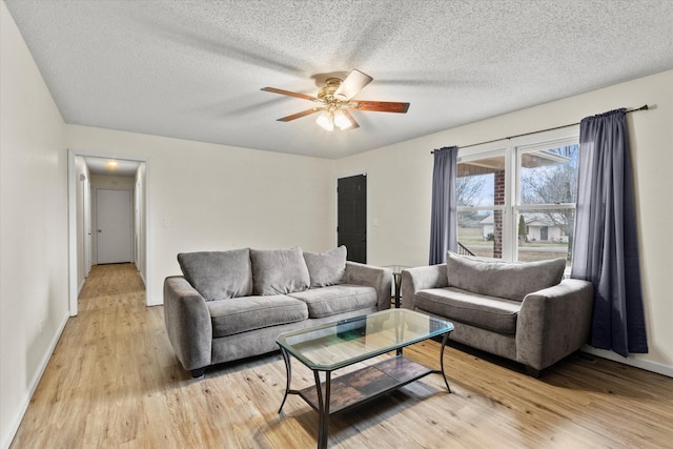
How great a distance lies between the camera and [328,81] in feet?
8.82

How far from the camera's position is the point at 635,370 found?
2666 mm

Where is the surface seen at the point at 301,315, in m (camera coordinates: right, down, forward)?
(-0.31, 0.82, 2.94)

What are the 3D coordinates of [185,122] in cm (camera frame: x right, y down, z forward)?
(-183, -124, 399)

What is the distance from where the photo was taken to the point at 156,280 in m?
4.68

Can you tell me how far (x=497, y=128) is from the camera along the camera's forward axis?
3752 mm

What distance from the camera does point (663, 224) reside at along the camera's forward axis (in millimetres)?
2633

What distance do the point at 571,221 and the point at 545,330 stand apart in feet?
4.63

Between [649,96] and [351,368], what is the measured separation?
3.27m

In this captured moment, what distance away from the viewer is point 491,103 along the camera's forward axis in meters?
3.33

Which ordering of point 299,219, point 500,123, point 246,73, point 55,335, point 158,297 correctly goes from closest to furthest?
point 246,73
point 55,335
point 500,123
point 158,297
point 299,219

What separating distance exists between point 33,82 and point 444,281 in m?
4.08

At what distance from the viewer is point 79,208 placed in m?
5.30

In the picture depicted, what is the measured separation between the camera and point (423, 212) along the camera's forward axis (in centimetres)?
459

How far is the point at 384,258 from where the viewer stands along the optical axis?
5.25 meters

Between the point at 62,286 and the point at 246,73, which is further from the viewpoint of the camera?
the point at 62,286

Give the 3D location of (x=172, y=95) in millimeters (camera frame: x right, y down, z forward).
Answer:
(-1553, -1228, 3125)

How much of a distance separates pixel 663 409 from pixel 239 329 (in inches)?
115

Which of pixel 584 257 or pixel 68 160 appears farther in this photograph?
pixel 68 160

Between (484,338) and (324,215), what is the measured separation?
399 centimetres

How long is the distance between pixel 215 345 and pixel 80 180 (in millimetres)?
4800

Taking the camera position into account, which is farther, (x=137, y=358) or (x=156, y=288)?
(x=156, y=288)

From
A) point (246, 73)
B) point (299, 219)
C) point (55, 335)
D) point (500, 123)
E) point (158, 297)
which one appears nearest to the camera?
point (246, 73)
